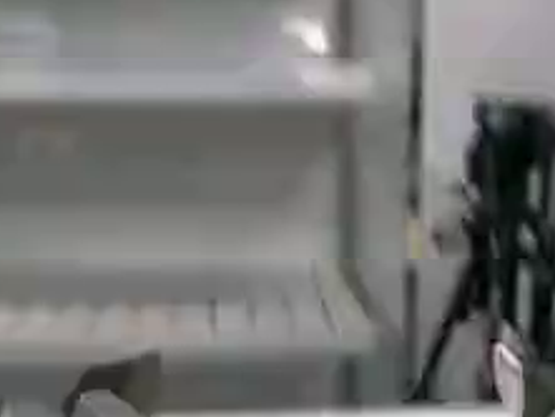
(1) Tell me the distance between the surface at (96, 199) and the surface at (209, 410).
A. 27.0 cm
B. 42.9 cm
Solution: B. 42.9 cm
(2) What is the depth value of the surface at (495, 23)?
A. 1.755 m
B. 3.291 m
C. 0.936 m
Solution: A. 1.755 m
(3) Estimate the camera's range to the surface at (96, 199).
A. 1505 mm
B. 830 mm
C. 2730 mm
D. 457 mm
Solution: A. 1505 mm
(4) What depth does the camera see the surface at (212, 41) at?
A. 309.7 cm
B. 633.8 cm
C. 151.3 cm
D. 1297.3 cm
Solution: C. 151.3 cm
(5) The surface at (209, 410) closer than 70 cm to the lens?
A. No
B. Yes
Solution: A. No
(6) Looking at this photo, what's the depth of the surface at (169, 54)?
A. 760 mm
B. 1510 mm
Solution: B. 1510 mm
